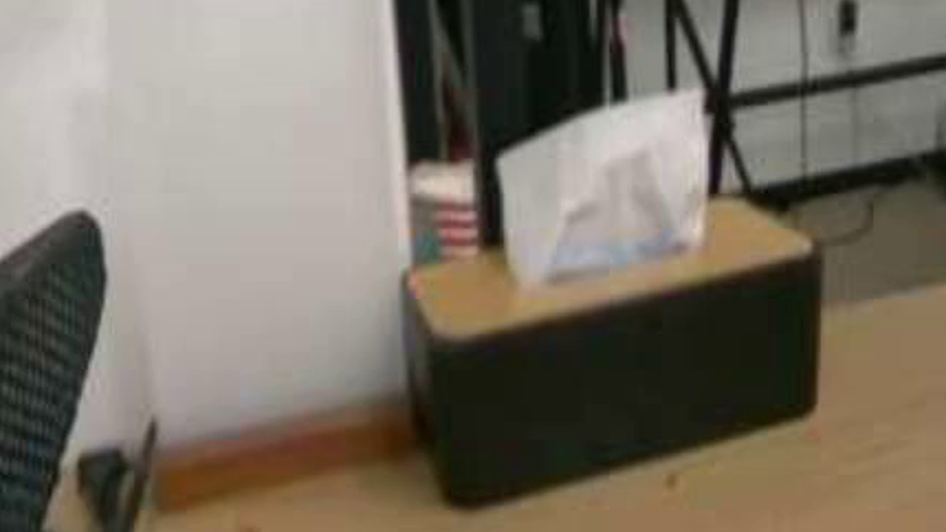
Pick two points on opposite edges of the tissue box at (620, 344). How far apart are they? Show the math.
Real size ≈ 23.1 cm
Edge pixels: (414, 396), (819, 295)
Apparent size = √((819 − 414)² + (396 − 295)²) = 417 px
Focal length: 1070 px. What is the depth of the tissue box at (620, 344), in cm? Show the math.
Distance from the camera = focal length × real size ÷ apparent size = 1070 × 23.1 ÷ 417 = 59.3 cm
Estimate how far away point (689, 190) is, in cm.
62.6
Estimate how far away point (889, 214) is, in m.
2.92
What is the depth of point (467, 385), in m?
0.56
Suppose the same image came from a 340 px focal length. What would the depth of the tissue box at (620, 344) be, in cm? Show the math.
Distance from the camera = focal length × real size ÷ apparent size = 340 × 23.1 ÷ 417 = 18.8 cm
